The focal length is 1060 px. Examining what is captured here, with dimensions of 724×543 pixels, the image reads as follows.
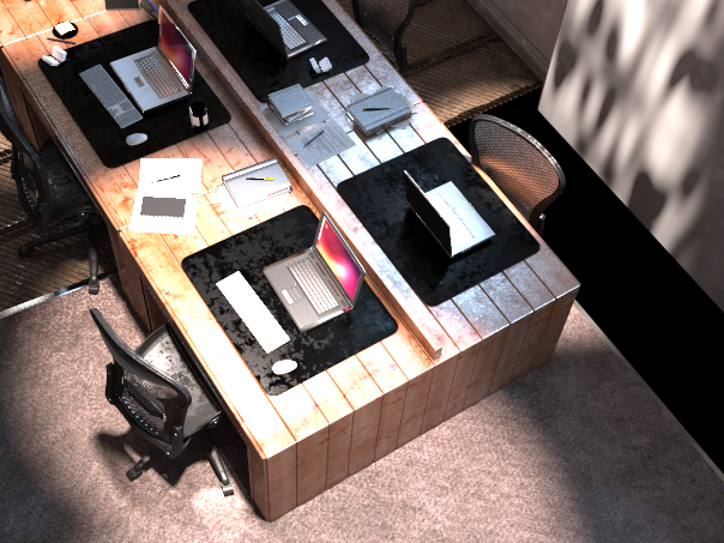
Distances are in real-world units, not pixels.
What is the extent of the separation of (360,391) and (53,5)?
284 cm

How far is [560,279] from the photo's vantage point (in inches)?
200

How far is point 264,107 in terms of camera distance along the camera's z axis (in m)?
5.60

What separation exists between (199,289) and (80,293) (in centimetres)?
111

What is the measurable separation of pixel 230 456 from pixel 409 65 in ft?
9.55

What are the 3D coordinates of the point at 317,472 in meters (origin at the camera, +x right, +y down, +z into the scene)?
(-0.21, 0.93, 4.95)

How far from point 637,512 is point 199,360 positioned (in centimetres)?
228

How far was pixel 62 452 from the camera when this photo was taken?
526cm

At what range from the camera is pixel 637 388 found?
5.60m

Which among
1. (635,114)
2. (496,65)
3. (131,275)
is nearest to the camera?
(131,275)

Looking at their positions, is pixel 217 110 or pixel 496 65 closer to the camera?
pixel 217 110

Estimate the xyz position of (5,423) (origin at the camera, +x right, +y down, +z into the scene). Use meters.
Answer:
(-1.72, 0.74, 5.33)

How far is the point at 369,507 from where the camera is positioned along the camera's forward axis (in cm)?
516

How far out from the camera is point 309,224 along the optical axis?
204 inches

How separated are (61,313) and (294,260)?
143 centimetres

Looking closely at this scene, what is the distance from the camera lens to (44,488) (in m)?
5.15

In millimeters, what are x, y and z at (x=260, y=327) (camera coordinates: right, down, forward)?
(-451, 253, 4827)

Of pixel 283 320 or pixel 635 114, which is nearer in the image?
pixel 283 320

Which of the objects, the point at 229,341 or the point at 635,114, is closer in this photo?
the point at 229,341

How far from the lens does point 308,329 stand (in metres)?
4.84

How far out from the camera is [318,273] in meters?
5.00

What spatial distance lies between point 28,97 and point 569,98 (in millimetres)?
2991

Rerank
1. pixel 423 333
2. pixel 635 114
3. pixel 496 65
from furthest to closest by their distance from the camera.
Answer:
pixel 496 65, pixel 635 114, pixel 423 333
